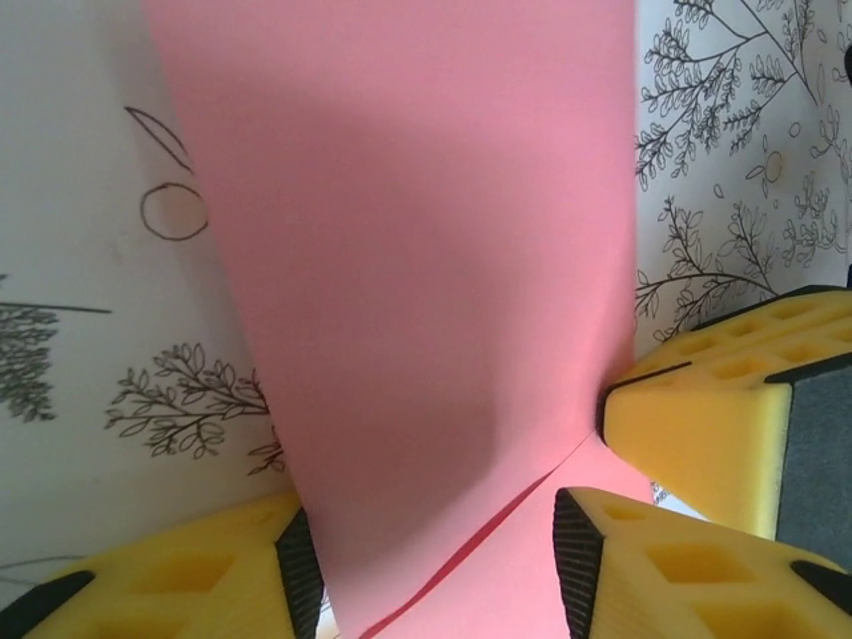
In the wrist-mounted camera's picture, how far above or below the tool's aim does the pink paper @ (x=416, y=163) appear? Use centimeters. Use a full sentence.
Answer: The up/down offset of the pink paper @ (x=416, y=163) from the tool axis, in the gripper's frame, is 5.8cm up.
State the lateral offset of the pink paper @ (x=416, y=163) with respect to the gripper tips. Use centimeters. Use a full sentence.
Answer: Compared with the fingertips, the pink paper @ (x=416, y=163) sits off to the side by 0.4cm to the left.
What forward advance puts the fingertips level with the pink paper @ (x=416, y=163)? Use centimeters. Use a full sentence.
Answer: Projected onto the approach axis, the distance from the fingertips to the pink paper @ (x=416, y=163) comes to 1.8cm.
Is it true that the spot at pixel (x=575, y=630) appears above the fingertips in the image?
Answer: No.
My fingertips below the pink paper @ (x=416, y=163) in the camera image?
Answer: Yes.
